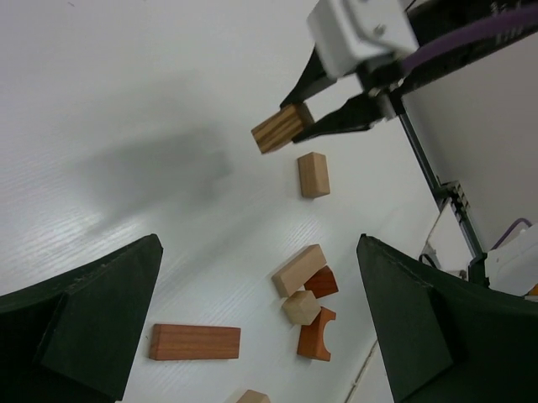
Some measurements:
- How wide does the hand have to open to take the pale tan wooden block at pixel <311, 260>, in cm? Reply in plain English.
- The true width of the pale tan wooden block at pixel <311, 260> is 3.2 centimetres.
- What's the z-distance of the pale tan wooden block at pixel <311, 260> from the camera, in cm? Reply in plain English.
- From where the picture was taken, the pale tan wooden block at pixel <311, 260> is about 43.8 centimetres away.
